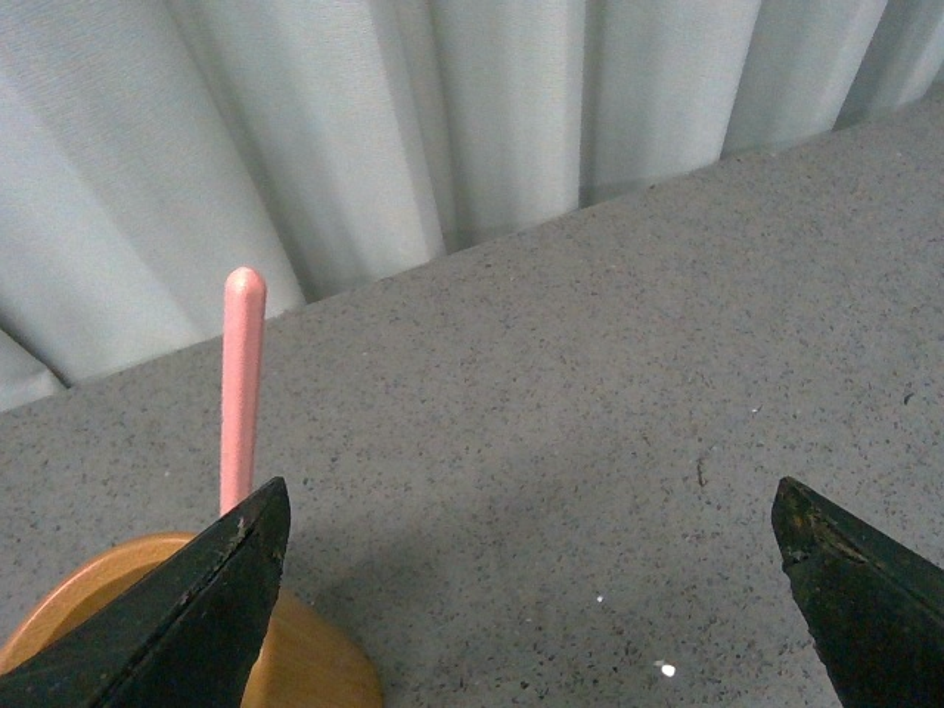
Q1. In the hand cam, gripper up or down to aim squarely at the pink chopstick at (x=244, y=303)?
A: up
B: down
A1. A

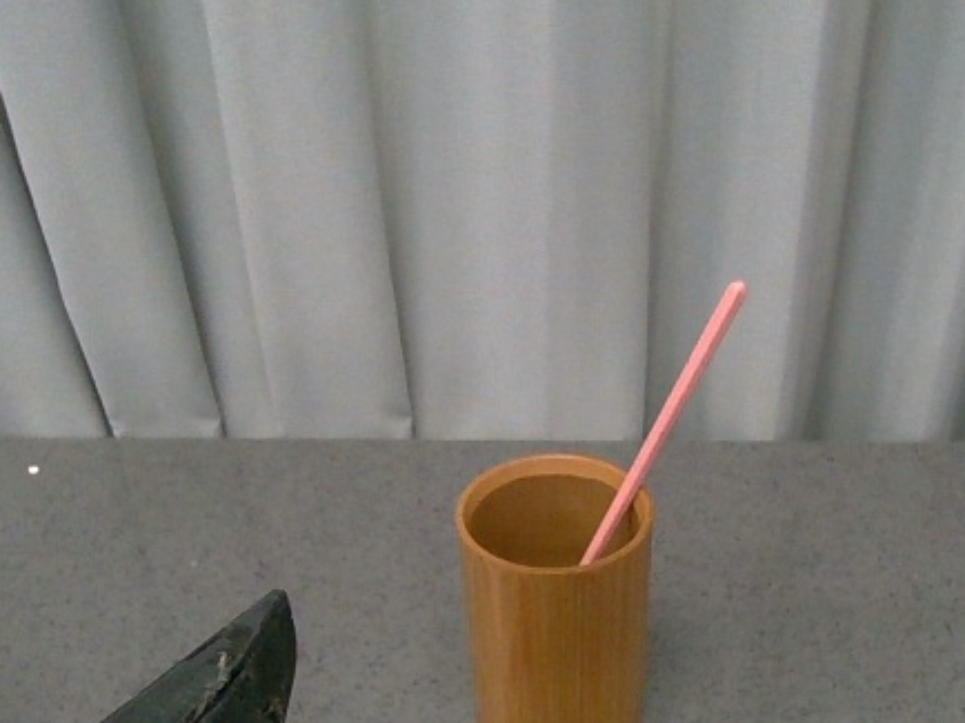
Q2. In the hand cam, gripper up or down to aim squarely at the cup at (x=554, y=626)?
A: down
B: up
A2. A

